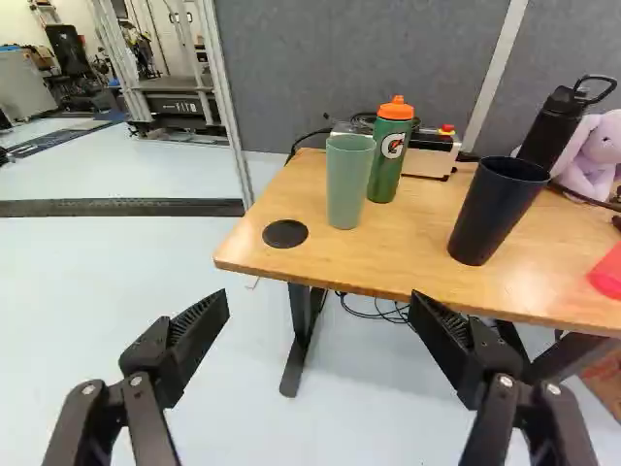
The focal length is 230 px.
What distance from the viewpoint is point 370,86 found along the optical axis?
0.732 meters

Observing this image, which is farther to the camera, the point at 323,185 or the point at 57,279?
the point at 57,279

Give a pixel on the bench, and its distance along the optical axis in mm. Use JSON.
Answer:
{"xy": [388, 256], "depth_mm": 422}

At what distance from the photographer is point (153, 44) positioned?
17.979 ft

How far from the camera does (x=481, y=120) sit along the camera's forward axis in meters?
0.716

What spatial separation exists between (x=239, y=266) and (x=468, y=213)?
1.287ft

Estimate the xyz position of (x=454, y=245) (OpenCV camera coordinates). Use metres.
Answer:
(0.241, 0.004, 0.409)

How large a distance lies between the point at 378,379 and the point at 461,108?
3.243 ft

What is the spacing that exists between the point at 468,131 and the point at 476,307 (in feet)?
2.146

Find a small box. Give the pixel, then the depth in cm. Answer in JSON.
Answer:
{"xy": [427, 160], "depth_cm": 63.1}

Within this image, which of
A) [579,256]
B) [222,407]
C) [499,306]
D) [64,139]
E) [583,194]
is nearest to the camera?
[499,306]

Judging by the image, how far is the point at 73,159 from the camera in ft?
8.320

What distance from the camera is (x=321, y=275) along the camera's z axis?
389mm

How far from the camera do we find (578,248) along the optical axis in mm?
440

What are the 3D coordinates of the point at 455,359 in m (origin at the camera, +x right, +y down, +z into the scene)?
(0.072, 0.062, 0.121)

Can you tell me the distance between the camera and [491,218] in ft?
1.109

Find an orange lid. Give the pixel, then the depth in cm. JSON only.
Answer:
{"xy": [396, 111], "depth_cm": 43.6}

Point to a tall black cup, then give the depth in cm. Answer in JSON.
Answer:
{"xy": [497, 208], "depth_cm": 32.5}

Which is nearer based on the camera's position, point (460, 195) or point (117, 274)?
point (460, 195)

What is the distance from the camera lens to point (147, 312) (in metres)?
1.109

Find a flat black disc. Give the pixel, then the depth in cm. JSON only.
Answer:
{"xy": [286, 234], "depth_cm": 46.9}

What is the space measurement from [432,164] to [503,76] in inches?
13.08
